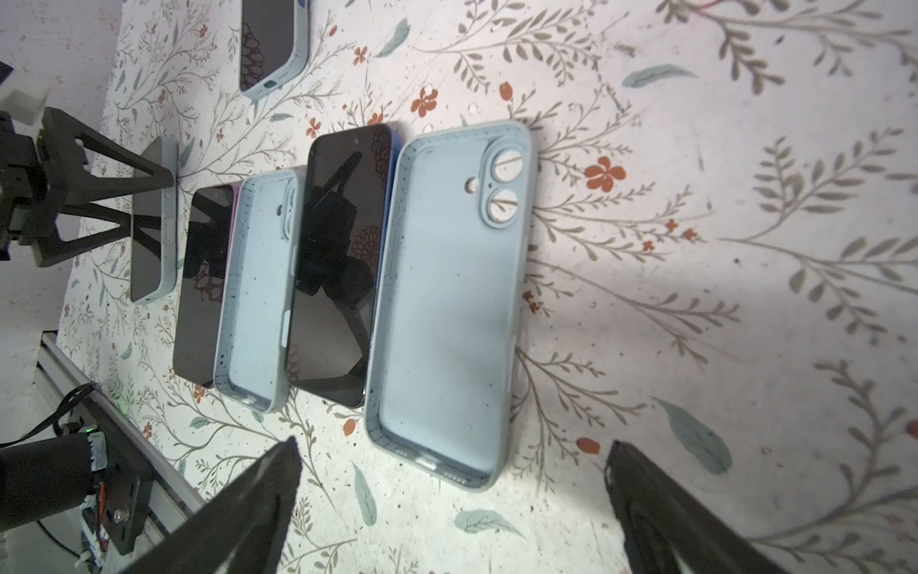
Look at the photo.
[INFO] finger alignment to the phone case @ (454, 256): 1mm to the right / 25mm up
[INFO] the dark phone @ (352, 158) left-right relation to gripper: Left
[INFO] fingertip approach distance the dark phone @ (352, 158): 135mm
